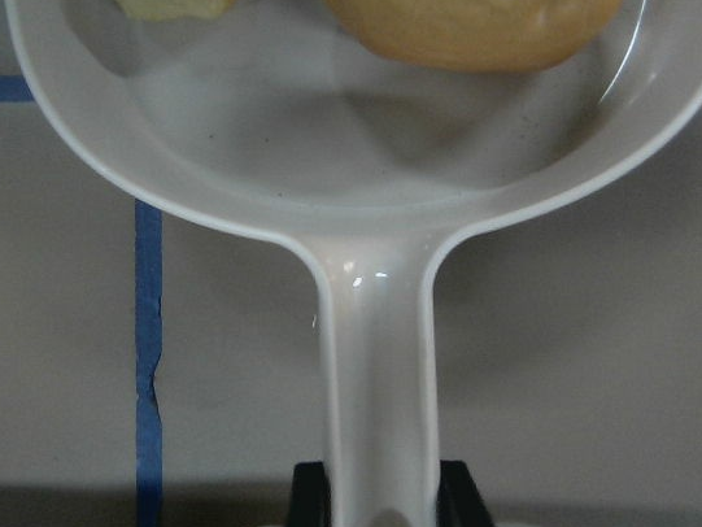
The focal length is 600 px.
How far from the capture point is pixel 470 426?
220 mm

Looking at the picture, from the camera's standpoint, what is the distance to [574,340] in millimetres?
219

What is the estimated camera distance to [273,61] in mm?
226

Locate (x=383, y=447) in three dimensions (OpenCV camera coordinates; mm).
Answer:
(8, 46, 150)

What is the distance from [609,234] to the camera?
0.713 ft

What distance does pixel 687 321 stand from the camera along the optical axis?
0.710 ft

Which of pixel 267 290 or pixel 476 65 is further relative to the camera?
pixel 267 290

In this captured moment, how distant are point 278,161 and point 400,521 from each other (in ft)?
0.45

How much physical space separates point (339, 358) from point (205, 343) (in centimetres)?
8.8

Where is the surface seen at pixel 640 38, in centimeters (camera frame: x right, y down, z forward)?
(9.8, -7.7, 21.0)

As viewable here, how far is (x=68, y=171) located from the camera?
0.23 meters

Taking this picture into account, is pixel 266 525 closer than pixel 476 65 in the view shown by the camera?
No

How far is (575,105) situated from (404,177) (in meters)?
0.07

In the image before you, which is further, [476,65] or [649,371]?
[649,371]

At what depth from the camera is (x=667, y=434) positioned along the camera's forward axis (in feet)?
0.71

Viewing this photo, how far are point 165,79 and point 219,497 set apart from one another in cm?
15.7

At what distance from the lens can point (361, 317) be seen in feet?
0.51

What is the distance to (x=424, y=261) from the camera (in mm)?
158

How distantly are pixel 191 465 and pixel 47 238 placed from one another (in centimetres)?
10.3

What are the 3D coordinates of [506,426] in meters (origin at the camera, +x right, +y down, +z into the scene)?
(0.057, 0.059, 0.220)

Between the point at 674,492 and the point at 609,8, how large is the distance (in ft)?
0.54
